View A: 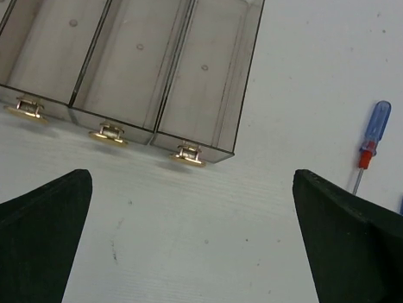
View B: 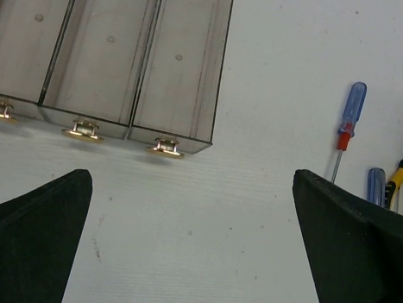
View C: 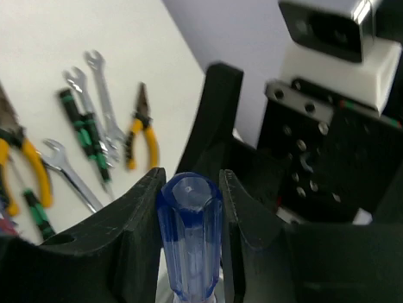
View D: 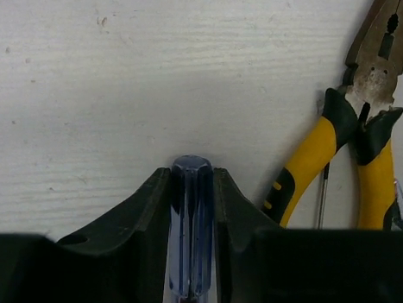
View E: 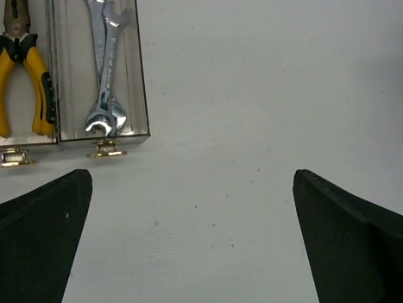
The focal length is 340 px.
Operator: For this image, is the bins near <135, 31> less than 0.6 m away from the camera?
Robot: yes
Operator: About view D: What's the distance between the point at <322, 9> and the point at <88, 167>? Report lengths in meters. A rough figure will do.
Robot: about 0.12 m
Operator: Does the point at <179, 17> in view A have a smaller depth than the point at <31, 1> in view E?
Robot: no
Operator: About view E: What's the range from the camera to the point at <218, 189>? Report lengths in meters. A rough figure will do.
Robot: about 0.39 m
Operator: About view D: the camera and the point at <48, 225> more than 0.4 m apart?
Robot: no
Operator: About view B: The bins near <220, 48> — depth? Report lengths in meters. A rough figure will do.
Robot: about 0.37 m
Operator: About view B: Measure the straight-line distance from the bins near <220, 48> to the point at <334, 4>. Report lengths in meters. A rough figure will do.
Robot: about 0.22 m
